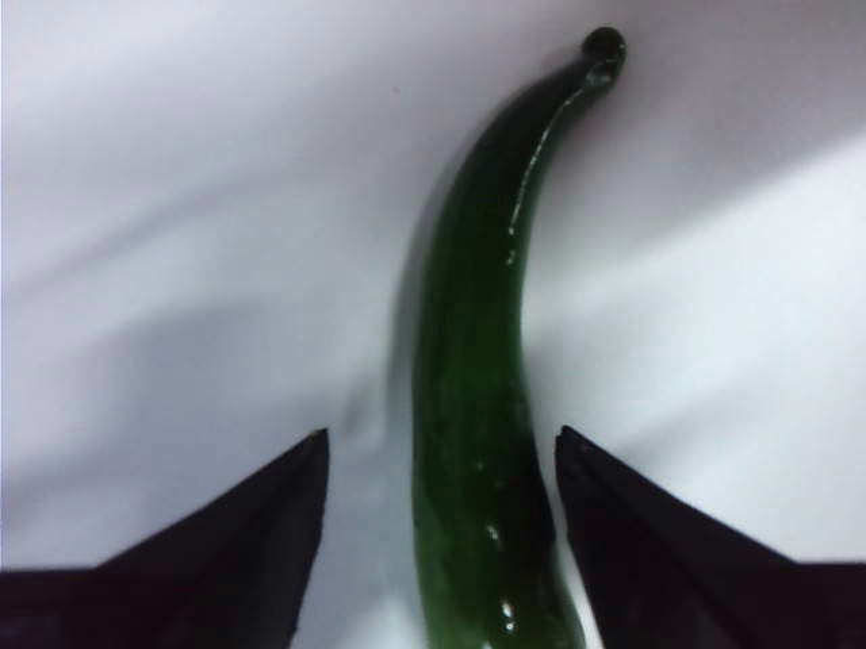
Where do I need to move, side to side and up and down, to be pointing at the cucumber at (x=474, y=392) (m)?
Right 0.006 metres; up 0.016 metres
